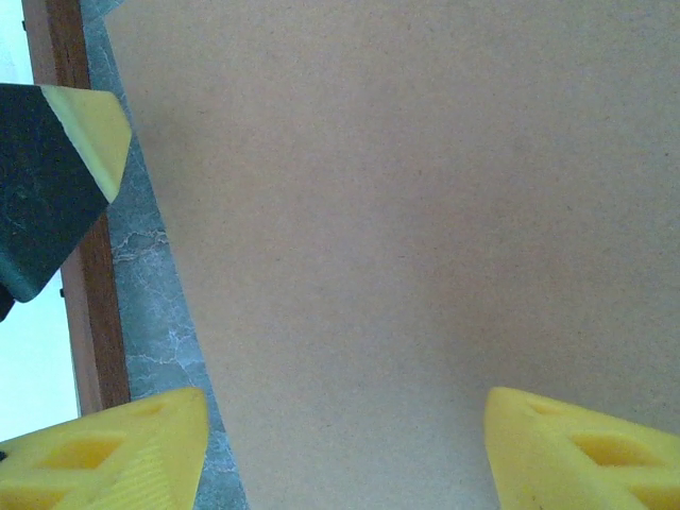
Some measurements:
(1) Which of the frame rail located at 80,266 and the plain brown board located at 403,211 sits nearer to my fingertips?
Solution: The plain brown board
